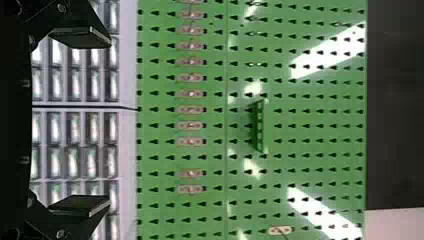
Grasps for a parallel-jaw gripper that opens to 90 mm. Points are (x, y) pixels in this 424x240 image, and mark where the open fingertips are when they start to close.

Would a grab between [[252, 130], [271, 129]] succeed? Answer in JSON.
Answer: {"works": true}

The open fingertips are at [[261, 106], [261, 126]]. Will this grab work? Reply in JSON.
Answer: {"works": false, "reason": "too_narrow"}

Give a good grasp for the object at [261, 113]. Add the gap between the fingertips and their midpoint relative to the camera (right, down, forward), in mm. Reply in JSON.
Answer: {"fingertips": [[252, 132], [271, 119]], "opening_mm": 73, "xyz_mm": [150, 13, 663]}

